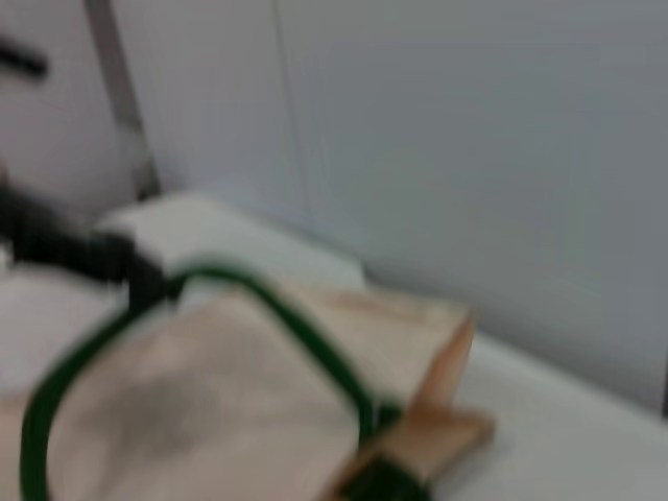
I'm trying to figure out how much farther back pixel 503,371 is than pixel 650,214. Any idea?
approximately 6.1 centimeters

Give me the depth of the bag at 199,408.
approximately 41.5 centimeters

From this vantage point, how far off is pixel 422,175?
approximately 49.1 centimeters

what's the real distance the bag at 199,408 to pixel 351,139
approximately 25.8 centimeters

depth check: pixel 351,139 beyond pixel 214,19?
no

